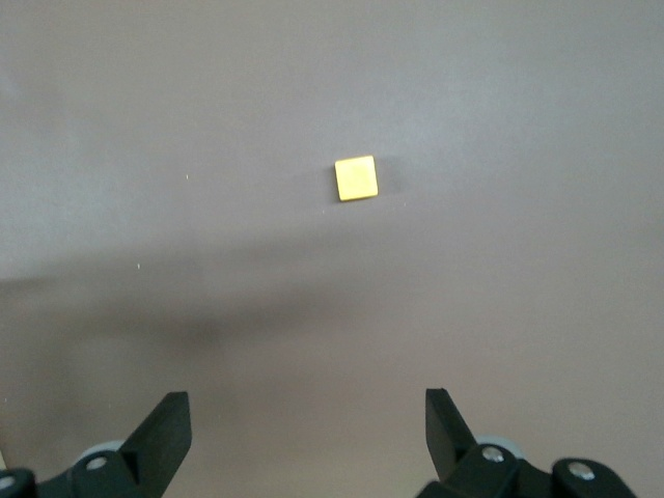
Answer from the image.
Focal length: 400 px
Query: At what distance from the camera does the surface at (x=12, y=192) appear?
(a) 37.5 cm (b) 58.4 cm (c) 15.4 cm (d) 24.0 cm
Result: b
Query: What is the direct line distance between the surface at (x=636, y=242) and the surface at (x=91, y=322)?
(a) 47.5 cm (b) 235.5 cm (c) 81.0 cm (d) 138.1 cm
Result: c
Query: Please tell me the depth of the surface at (x=91, y=322) as seen from the camera.
(a) 33.4 cm (b) 61.3 cm
Result: b
Query: I want to know how far the surface at (x=636, y=242) is from the camera.
(a) 164.8 cm (b) 56.0 cm (c) 96.1 cm
Result: b
